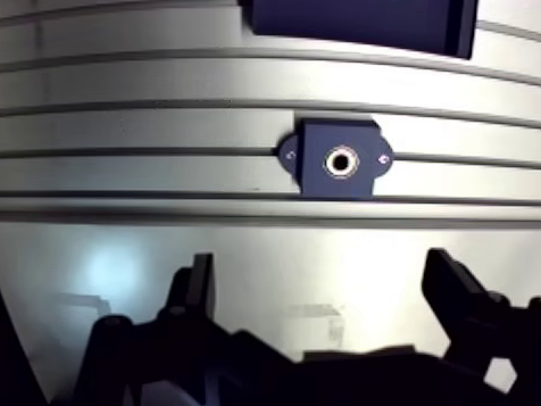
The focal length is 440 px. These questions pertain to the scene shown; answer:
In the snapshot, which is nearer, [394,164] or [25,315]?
[394,164]

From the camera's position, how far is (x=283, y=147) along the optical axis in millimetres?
430

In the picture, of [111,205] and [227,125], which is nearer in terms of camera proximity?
[227,125]

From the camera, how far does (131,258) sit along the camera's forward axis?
1.579ft

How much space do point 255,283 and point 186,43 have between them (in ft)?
0.910

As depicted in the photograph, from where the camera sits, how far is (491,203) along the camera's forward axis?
0.480m

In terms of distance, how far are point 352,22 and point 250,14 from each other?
9.5 cm

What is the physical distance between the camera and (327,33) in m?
0.383

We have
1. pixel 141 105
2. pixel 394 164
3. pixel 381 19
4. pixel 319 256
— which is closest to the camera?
pixel 381 19

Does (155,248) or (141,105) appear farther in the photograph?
(155,248)

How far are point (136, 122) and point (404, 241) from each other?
0.320 metres

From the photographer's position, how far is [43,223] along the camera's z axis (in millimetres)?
456

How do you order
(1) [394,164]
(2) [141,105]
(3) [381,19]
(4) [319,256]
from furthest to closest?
(4) [319,256], (1) [394,164], (2) [141,105], (3) [381,19]

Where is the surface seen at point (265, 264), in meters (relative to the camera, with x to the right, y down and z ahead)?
(-0.006, 0.069, 0.492)

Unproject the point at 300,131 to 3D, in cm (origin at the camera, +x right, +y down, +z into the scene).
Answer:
(2.9, -6.9, 41.6)

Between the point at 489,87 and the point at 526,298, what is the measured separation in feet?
1.019

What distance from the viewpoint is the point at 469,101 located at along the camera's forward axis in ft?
1.378

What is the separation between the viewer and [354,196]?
439 mm

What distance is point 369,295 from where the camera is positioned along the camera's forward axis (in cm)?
51.7

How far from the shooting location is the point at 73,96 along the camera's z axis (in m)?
0.405

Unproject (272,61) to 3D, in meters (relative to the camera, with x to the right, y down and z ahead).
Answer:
(0.003, -0.134, 0.400)

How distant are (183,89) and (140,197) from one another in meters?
0.131

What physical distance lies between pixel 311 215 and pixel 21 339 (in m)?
0.450
